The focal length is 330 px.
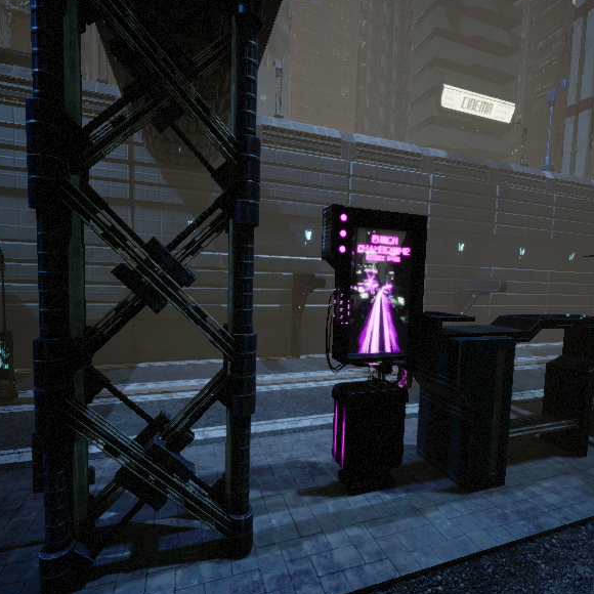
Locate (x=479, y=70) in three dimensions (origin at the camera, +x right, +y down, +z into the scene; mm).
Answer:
(20951, -25943, 37984)

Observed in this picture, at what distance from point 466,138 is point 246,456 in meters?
42.7

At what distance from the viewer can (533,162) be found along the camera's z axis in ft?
156

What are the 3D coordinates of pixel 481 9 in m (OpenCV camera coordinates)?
(20.59, -31.94, 37.06)

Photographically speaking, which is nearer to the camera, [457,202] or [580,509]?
[580,509]

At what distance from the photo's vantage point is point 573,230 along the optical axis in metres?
26.8

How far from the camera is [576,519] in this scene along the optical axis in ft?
20.8

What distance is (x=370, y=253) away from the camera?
272 inches

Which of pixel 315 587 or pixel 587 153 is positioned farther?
pixel 587 153

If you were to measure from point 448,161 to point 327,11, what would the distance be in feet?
182

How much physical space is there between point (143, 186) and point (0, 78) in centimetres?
725

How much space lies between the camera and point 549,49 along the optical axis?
45829 millimetres

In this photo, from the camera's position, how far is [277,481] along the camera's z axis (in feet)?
24.1

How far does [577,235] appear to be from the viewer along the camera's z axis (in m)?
27.0

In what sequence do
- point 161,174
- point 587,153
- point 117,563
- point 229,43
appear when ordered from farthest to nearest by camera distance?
point 587,153
point 161,174
point 229,43
point 117,563

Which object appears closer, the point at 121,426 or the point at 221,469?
the point at 221,469

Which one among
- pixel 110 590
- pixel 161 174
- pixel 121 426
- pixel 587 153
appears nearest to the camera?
pixel 110 590

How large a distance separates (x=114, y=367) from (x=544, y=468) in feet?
57.0

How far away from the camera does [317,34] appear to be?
58014 mm

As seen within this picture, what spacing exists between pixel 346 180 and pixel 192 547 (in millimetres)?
19171

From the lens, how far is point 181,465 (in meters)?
4.99

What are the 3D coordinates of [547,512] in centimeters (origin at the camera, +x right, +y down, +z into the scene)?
(510, 440, 653)

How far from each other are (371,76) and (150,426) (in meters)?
56.4
